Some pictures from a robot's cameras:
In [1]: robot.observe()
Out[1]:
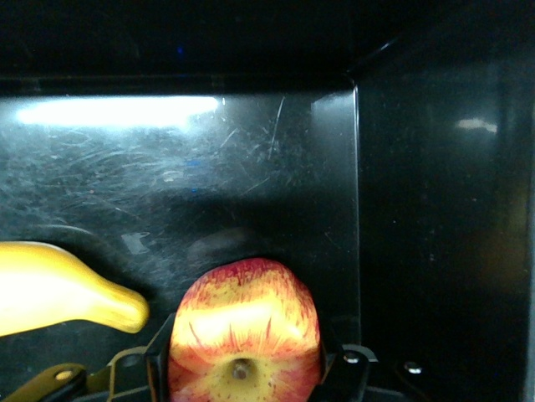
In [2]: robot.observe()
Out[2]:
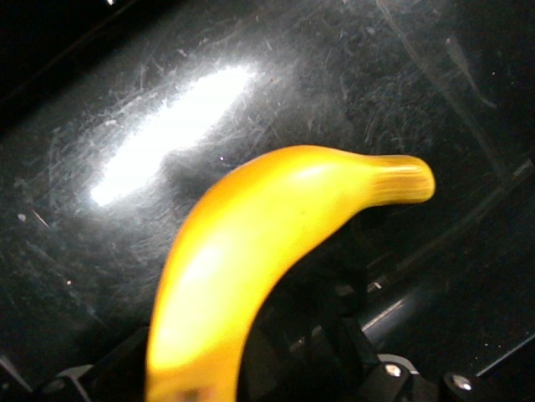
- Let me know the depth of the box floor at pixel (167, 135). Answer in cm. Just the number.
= 12.8
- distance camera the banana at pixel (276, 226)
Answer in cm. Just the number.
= 10.1
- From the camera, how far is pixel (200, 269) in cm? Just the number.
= 9.8
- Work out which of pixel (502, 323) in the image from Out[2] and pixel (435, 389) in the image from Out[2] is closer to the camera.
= pixel (435, 389) in the image from Out[2]
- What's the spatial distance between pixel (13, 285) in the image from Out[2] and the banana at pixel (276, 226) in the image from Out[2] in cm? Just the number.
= 11.4
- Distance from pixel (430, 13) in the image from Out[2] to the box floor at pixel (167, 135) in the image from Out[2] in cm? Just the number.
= 11.6
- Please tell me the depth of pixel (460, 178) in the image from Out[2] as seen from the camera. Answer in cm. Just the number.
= 13.9
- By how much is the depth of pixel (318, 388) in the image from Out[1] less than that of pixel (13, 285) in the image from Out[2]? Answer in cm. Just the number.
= 4.1
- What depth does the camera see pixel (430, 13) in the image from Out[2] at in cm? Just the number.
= 12.9
